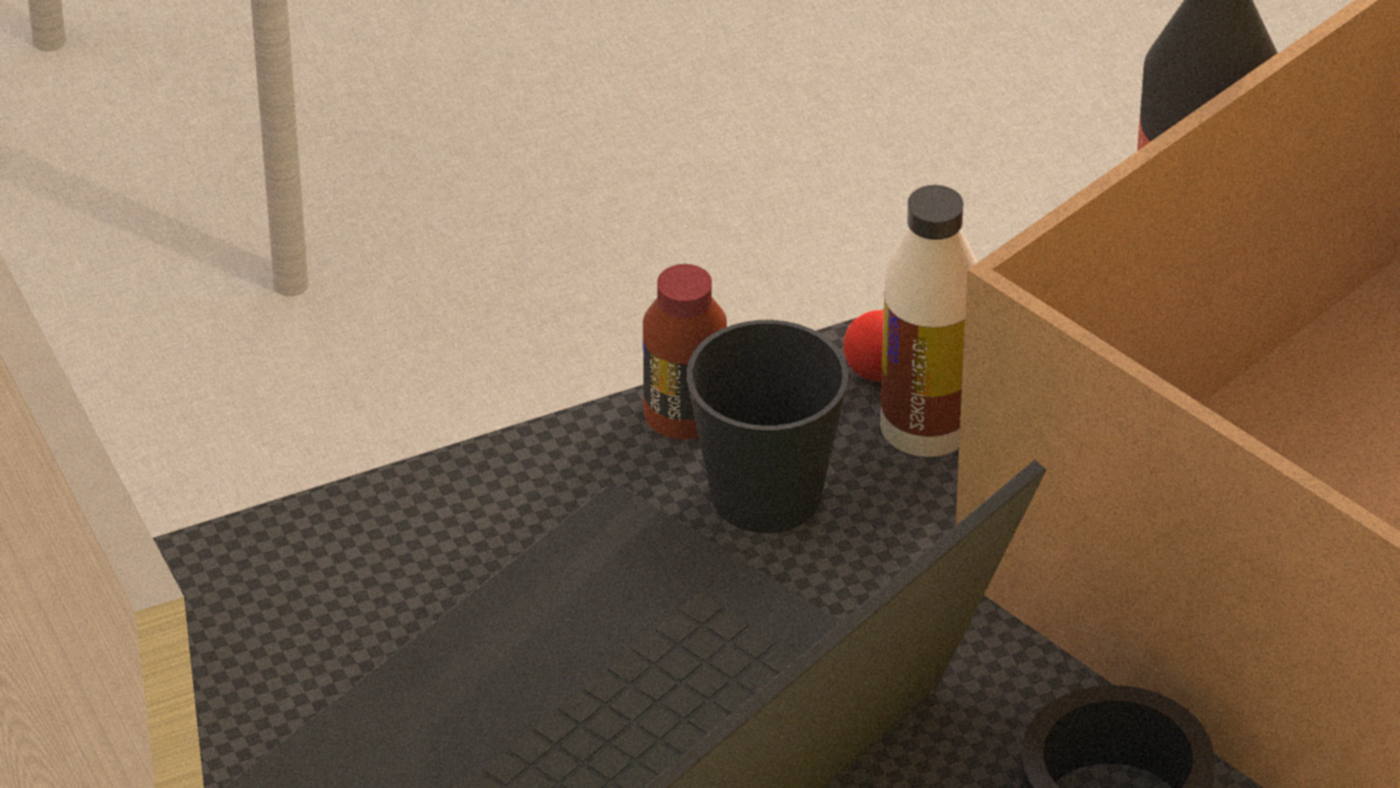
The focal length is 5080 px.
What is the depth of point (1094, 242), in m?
2.642
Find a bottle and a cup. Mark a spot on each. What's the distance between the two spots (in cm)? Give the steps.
Bottle: at (675, 345), depth ≈ 276.0 cm
Cup: at (767, 420), depth ≈ 277.9 cm
Offset in the image plane ≈ 6.5 cm
Depth offset = 277.9 - 276.0 = 1.9 cm
Total distance = √(offset in the image plane² + depth offset²) = √(6.5² + 1.9²) = 6.8 cm
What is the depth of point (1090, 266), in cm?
265.2
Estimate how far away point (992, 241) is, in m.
4.116
